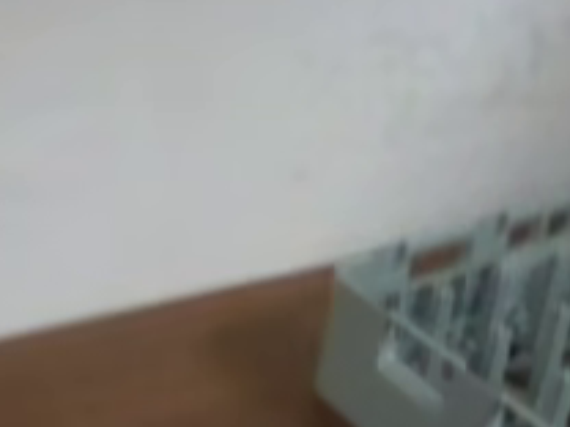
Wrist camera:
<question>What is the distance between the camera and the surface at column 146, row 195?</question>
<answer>28.4 inches</answer>
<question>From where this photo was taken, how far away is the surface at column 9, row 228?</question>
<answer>26.5 inches</answer>
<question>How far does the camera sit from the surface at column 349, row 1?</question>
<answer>29.2 inches</answer>
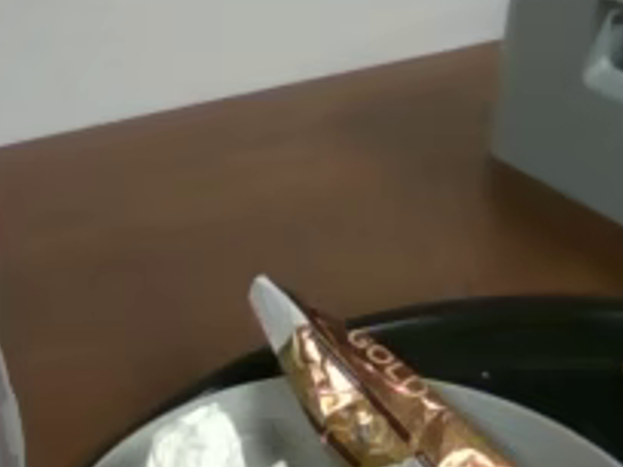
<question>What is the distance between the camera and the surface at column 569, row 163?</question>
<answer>20.4 inches</answer>
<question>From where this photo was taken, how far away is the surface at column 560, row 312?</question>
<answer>15.8 inches</answer>
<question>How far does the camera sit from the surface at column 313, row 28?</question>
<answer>26.2 inches</answer>
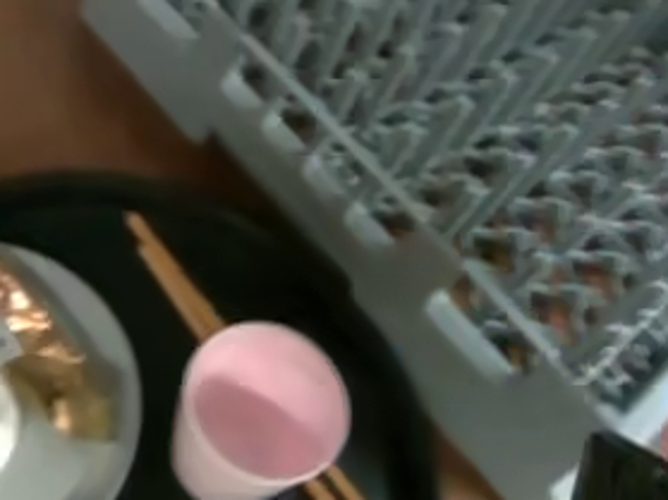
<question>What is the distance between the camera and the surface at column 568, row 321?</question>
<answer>22.0 inches</answer>
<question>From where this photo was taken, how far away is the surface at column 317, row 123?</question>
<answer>18.5 inches</answer>
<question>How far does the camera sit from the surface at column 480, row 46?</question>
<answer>26.7 inches</answer>
